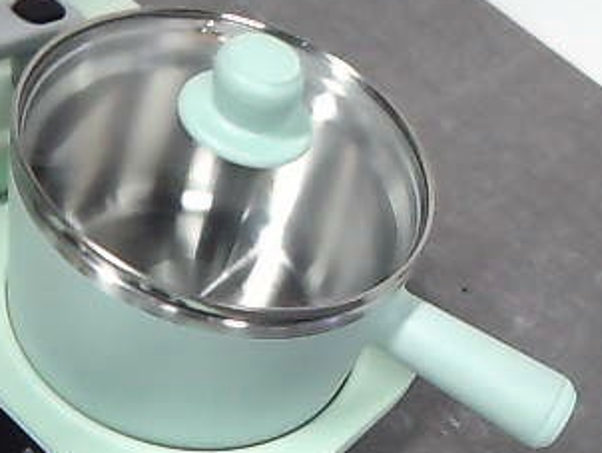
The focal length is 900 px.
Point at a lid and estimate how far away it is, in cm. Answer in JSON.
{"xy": [268, 160], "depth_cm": 31.7}
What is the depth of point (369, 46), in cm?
66.8
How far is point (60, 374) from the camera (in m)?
0.344
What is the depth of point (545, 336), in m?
0.548
